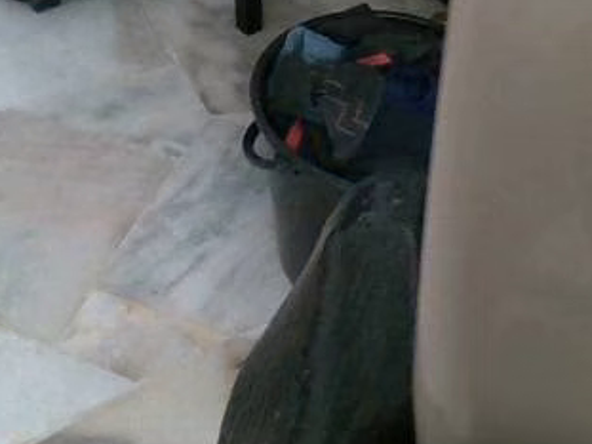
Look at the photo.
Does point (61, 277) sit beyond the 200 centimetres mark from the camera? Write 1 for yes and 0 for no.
0

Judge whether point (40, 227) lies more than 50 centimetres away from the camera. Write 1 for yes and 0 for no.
1

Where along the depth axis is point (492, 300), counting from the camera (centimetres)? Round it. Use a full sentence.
The z-distance from the camera to point (492, 300) is 7 centimetres.

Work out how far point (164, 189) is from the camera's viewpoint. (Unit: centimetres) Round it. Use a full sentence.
Along the camera's viewing axis, point (164, 189) is 105 centimetres out.

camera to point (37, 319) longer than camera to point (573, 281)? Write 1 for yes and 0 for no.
1

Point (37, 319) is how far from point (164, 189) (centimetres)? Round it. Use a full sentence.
The straight-line distance between point (164, 189) and point (37, 319) is 23 centimetres.

